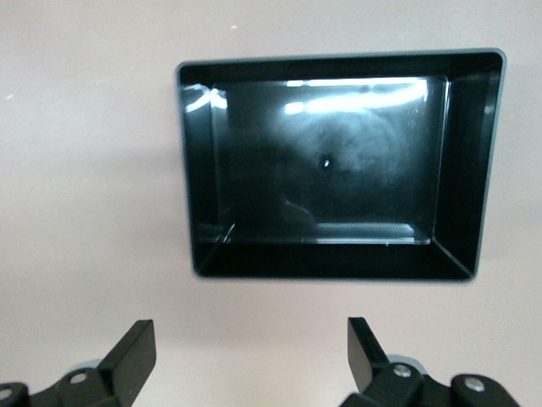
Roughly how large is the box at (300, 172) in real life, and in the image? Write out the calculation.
Actual size ≈ 32.9 cm
Edge pixels: (186, 177), (489, 164)
Size in pixels = √((489 − 186)² + (177 − 164)²) = 303 px
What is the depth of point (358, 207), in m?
0.458
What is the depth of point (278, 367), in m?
0.535
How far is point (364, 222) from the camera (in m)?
0.463
